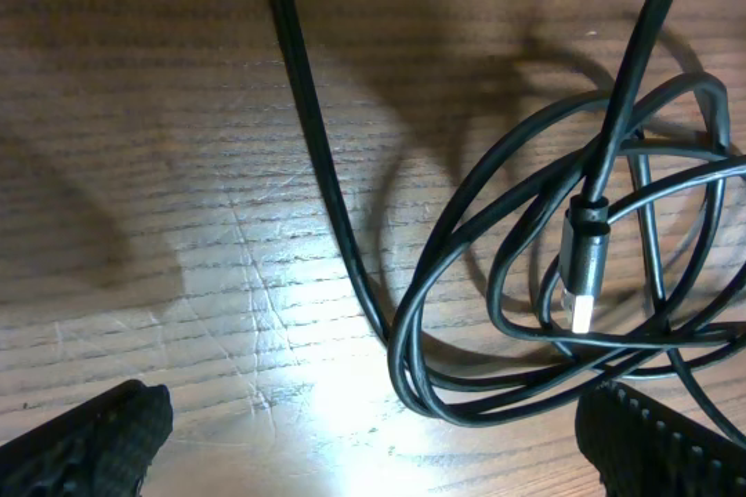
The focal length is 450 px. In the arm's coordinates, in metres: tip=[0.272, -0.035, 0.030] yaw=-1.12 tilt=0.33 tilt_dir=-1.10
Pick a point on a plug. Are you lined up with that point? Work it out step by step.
Plug: at (586, 227)
Going straight down, the gripper lands at: (326, 303)
Offset right in the picture ≈ 0.049 m
Offset up in the picture ≈ 0.035 m
Picture right, in the arm's axes = (cos(yaw), sin(yaw)) = (cos(-1.12), sin(-1.12)) = (0.436, -0.900)
Picture up, in the arm's axes = (-sin(yaw), cos(yaw)) = (0.900, 0.436)
Move = offset right × picture right + offset up × picture up = 0.049 × (0.436, -0.900) + 0.035 × (0.900, 0.436) = (0.053, -0.029) m
Target = tip + move = (0.272, -0.035) + (0.053, -0.029) = (0.325, -0.064) m
Distance to move = √(0.053² + (-0.029)²) = 0.060 m
Lined up (within 0.02 m)? 0.060 ≥ 0.02, so no
